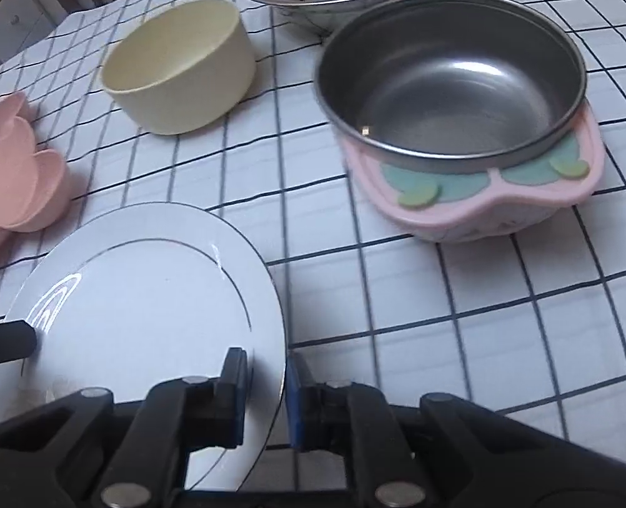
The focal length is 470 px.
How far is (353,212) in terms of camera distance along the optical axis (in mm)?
247

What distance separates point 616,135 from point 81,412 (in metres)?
0.288

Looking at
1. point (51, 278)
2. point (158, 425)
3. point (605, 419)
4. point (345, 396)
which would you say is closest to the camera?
point (158, 425)

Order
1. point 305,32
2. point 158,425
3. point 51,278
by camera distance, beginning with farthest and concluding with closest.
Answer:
point 305,32, point 51,278, point 158,425

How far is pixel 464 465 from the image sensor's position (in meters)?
0.066

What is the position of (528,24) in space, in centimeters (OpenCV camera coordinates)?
(11.1, -11.4, 19.5)

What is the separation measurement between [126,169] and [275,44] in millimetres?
157

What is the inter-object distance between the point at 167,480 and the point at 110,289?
152 mm

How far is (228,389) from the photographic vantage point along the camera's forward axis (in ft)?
0.340

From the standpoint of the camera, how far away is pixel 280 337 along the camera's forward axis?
15.2 cm

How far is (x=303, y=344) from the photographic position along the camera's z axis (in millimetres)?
216

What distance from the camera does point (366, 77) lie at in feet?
0.744

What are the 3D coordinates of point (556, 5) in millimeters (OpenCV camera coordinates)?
(201, -197, 298)

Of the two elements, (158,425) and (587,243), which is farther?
(587,243)

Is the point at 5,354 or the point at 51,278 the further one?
the point at 51,278

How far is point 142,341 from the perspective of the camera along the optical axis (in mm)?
178

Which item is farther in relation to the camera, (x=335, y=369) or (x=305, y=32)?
(x=305, y=32)

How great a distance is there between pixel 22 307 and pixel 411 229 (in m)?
0.182

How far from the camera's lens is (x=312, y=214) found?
253 mm

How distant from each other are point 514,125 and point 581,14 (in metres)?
0.184

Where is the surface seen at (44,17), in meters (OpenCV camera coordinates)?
(-0.739, -0.676, 1.028)

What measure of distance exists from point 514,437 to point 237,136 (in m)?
0.269

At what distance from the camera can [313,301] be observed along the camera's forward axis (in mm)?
226
